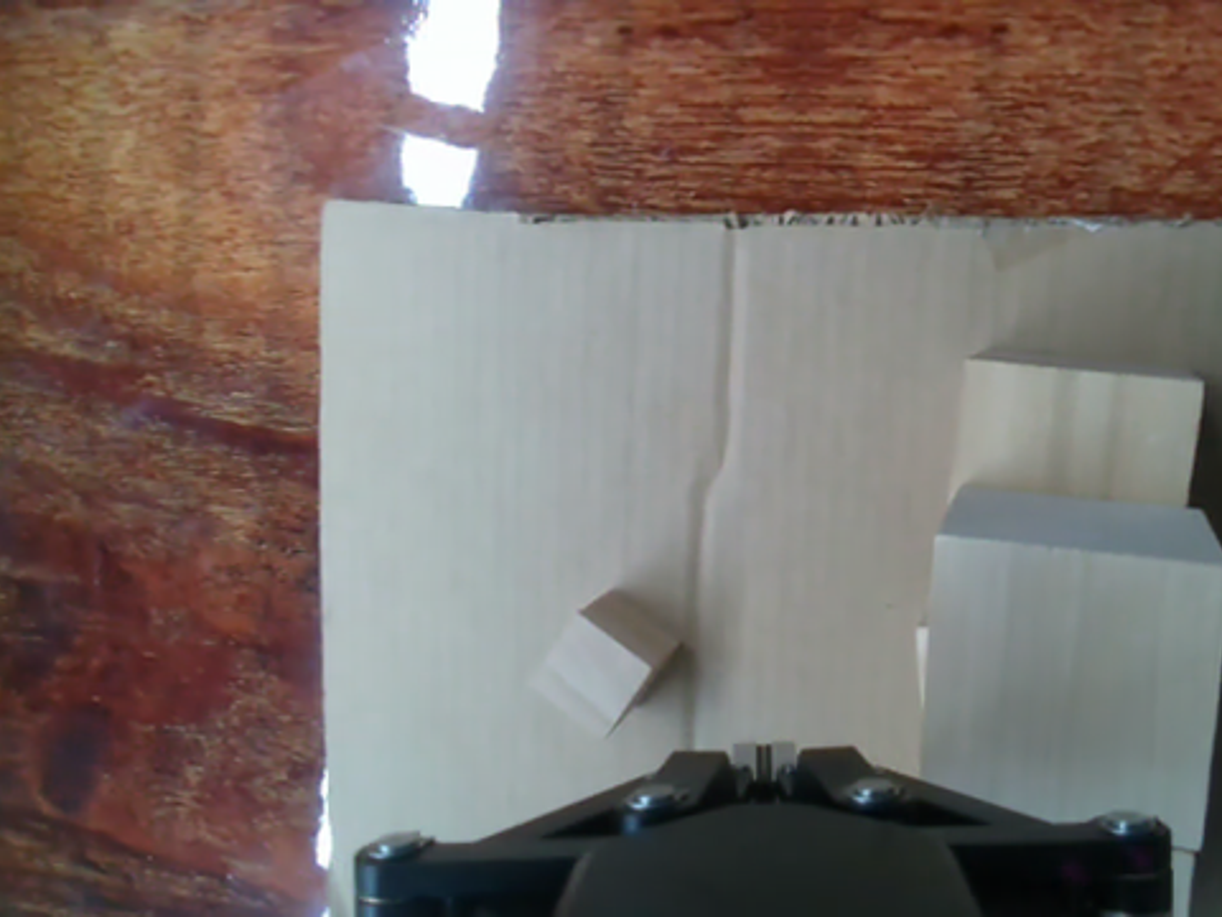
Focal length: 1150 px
Before I pick it up, is the plain pale wooden cube at pixel (614, 648) wider than 8 cm? Return a boolean.
=> false
